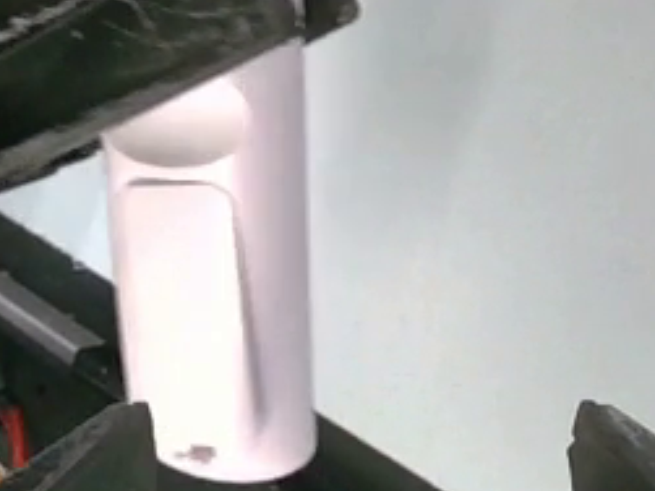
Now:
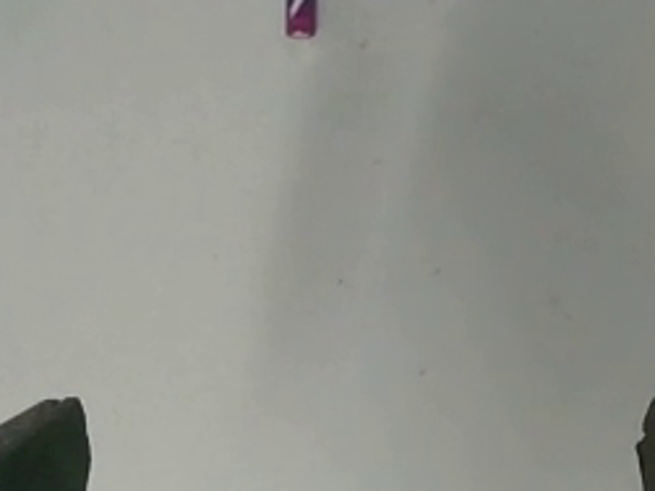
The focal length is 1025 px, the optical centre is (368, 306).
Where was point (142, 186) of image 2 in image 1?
[560, 186]
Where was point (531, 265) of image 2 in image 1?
out of view
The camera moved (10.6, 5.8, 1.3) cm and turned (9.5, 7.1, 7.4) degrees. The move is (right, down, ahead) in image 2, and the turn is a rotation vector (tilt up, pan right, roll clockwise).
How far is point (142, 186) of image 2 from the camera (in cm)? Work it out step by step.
Match in image 1: (560, 186)
Lens distortion: small
Corrected for the turn = (560, 186) rotated by (-9.5, -7.1, -7.4) degrees = (424, 342)
Shift in x = 424 - 142 = 282 px
Pixels from centre = 424 - 368 = 56 px
Depth = (focal length · move right - pixels from centre · move ahead) / shift = (1025 · 10.6 - 56 · 1.3) / 282 = (10865 - 72.8) / 282 = 10792.2 / 282 = 38.3 cm
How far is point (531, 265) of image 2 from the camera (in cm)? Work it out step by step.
Match in image 1: out of view, so can't triangulate
Depth ≈ 32.3 cm
